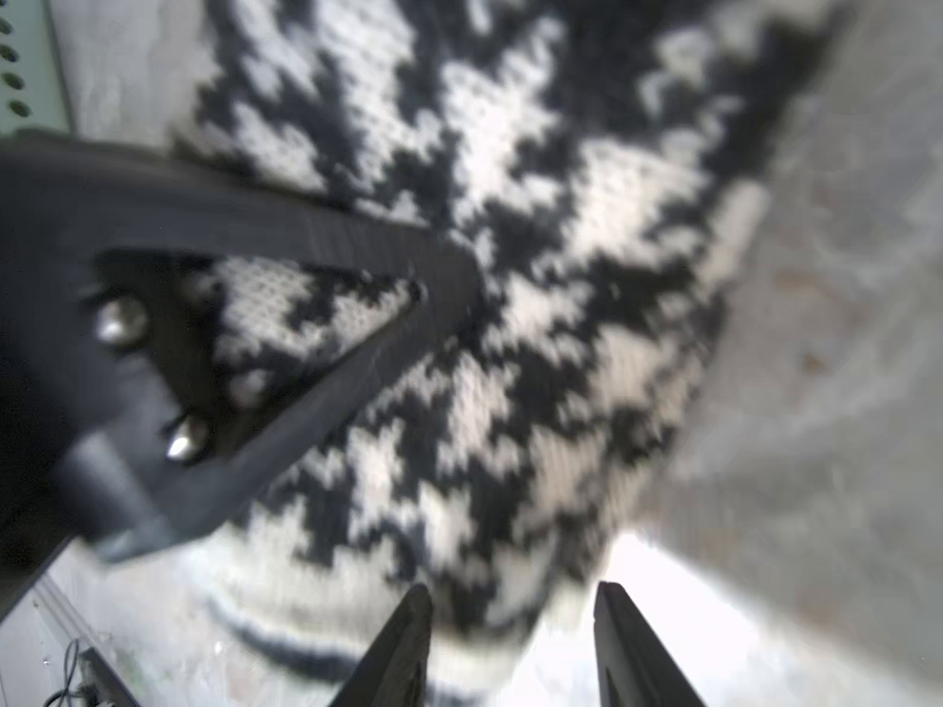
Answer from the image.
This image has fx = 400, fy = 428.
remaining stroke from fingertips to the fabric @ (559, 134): 2.1 cm.
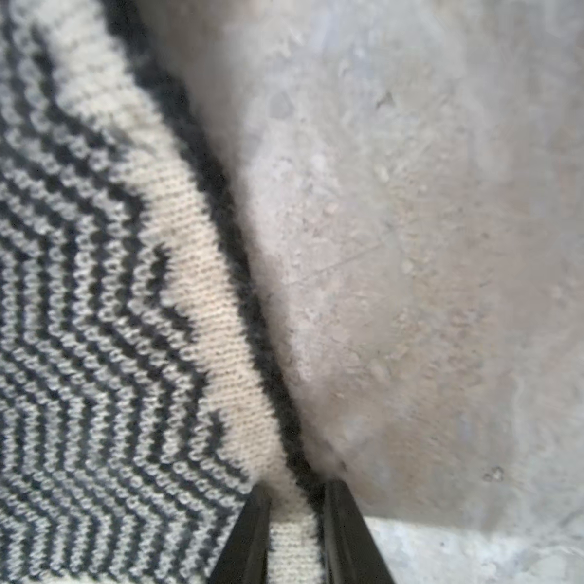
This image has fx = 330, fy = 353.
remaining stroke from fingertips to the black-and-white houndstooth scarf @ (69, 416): 0.9 cm.
